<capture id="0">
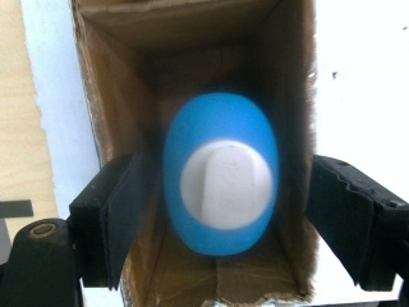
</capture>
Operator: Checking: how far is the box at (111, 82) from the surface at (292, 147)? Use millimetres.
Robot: Around 98 millimeters.
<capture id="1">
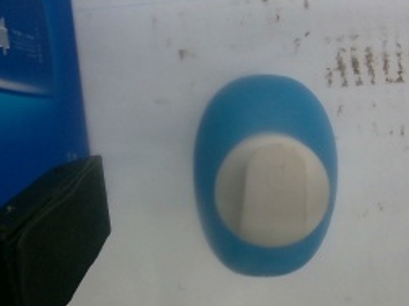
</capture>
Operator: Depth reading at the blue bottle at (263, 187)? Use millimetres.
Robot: Around 91 millimeters.
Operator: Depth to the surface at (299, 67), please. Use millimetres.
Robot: Around 271 millimeters.
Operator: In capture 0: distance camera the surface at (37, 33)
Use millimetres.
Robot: Around 276 millimeters.
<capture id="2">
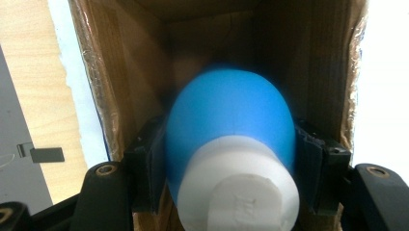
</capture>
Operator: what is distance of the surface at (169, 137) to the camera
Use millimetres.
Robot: Around 89 millimeters.
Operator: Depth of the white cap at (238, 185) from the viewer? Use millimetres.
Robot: Around 57 millimeters.
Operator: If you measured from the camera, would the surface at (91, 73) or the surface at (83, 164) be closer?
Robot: The surface at (91, 73).
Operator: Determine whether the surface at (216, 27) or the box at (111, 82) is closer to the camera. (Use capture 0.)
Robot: The box at (111, 82).
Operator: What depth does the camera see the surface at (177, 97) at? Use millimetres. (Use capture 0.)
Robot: Around 280 millimeters.
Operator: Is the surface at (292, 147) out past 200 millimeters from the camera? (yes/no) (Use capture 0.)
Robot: No.
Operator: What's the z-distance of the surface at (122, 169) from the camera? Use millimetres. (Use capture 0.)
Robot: Around 89 millimeters.
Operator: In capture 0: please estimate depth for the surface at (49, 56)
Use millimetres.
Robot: Around 280 millimeters.
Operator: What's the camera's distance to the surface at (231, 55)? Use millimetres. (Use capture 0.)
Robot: Around 271 millimeters.
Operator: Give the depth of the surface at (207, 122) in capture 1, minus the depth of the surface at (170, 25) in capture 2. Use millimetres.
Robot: 62 millimeters.
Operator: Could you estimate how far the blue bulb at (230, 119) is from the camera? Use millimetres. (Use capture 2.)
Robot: Around 78 millimeters.
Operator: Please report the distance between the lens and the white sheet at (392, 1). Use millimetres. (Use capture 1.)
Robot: Around 256 millimeters.
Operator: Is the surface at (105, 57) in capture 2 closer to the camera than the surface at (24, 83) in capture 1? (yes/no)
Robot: Yes.
